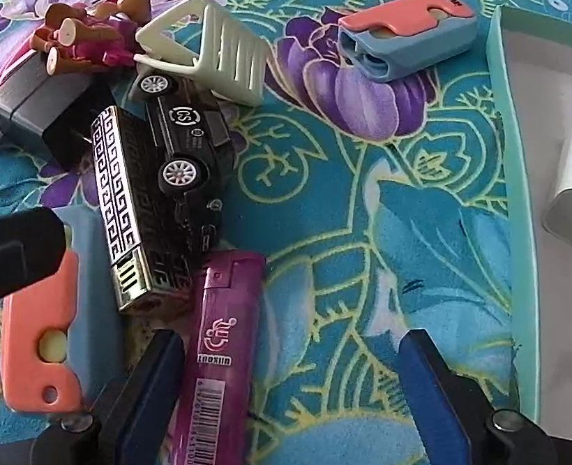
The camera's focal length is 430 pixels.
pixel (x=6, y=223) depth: 8.6 cm.
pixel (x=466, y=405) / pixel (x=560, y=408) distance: 6.0 cm.
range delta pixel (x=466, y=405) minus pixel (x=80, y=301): -3.9 cm.
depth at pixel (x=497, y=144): 16.1 cm.
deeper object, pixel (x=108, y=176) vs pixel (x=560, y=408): Pixel (x=108, y=176).
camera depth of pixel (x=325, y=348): 12.4 cm.
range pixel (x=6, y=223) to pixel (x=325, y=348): 9.4 cm.
